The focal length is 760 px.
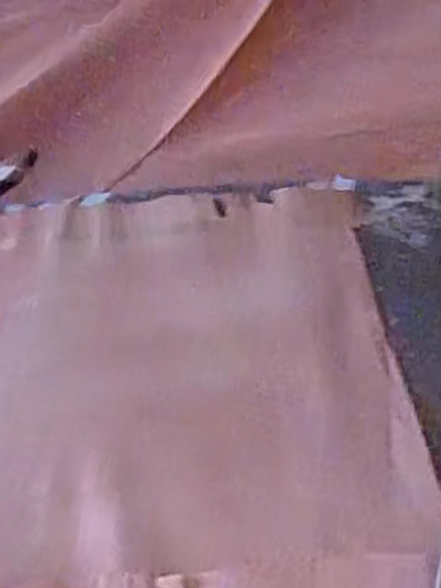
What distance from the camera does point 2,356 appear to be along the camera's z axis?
43.9 cm

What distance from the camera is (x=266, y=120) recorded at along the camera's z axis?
1.19 meters

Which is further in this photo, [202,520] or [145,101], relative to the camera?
[145,101]

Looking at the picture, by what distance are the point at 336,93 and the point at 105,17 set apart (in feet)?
1.31

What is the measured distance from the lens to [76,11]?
1191 mm

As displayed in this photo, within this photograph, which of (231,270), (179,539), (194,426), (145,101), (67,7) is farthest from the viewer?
(145,101)

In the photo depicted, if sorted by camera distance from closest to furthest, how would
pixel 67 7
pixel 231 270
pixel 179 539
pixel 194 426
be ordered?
pixel 179 539
pixel 194 426
pixel 231 270
pixel 67 7

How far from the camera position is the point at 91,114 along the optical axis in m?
1.30

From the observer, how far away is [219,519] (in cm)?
38.8

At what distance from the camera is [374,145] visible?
1.25 meters

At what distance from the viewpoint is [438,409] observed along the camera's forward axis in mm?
429

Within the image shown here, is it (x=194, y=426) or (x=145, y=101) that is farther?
(x=145, y=101)

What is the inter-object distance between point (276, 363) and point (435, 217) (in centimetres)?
15.9

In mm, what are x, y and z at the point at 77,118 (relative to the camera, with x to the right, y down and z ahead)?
(-250, -306, 1296)

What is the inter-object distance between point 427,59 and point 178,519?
0.99m

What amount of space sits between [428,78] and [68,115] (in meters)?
0.60

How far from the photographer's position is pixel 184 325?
45.4 cm

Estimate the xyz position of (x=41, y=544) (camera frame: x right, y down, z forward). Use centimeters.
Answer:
(-8.4, 11.6, 37.3)

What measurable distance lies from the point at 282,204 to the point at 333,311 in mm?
81

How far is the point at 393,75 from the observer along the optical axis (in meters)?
1.16

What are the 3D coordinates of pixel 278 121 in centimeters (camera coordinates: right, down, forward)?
(9.3, -27.5, 119.4)

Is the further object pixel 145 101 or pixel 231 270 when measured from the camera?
pixel 145 101
